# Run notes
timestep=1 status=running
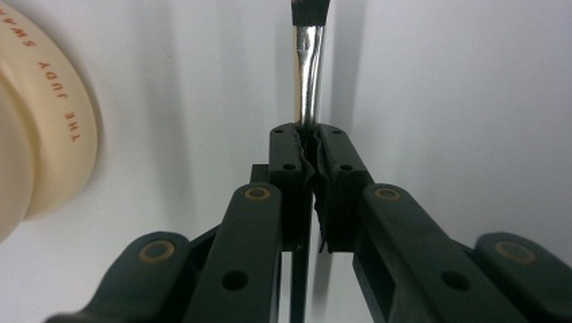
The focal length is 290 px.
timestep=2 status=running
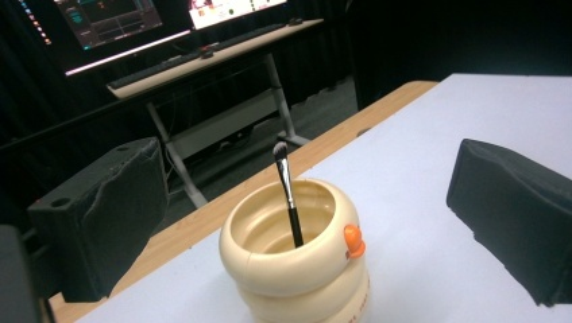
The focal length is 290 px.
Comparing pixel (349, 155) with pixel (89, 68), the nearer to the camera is pixel (349, 155).
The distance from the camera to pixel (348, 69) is 278.5 cm.
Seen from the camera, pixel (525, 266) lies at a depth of 6.8 cm.
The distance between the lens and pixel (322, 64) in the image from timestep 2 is 260.3 cm.
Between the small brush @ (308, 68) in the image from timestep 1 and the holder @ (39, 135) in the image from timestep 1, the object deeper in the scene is the holder.
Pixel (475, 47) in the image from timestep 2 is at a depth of 107.7 cm.
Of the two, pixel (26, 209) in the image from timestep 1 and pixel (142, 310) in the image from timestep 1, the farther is pixel (26, 209) in the image from timestep 1.
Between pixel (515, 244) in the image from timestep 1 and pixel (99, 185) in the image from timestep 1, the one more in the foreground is pixel (515, 244) in the image from timestep 1.
